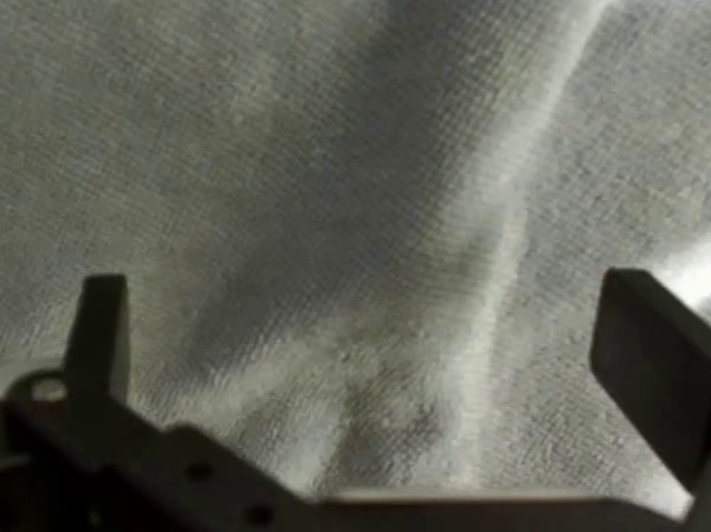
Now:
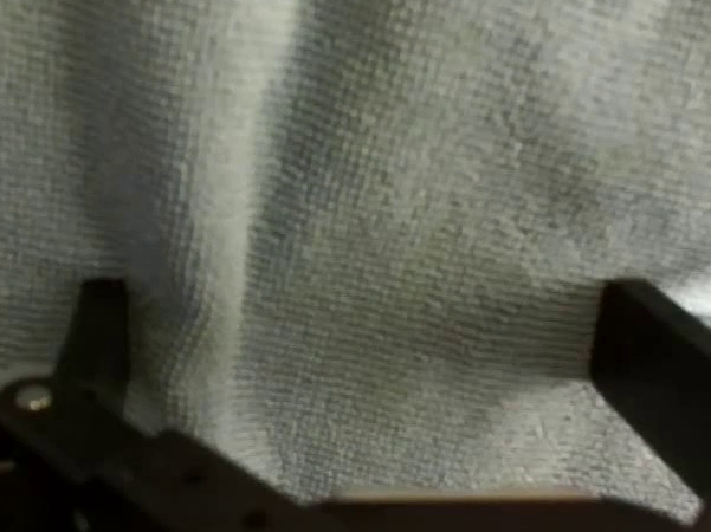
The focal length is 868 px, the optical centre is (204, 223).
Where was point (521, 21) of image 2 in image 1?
out of view
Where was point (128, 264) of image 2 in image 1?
moved
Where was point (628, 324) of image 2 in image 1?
on the gripper
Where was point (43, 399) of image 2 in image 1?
on the gripper
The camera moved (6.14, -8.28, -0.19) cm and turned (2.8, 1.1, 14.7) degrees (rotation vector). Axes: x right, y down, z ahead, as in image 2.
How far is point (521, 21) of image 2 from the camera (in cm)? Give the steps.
Match in image 1: out of view, so can't triangulate
Estimated depth ≈ 13.1 cm
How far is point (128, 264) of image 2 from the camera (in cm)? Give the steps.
Match in image 1: it moved, so can't triangulate
Estimated depth ≈ 14.8 cm
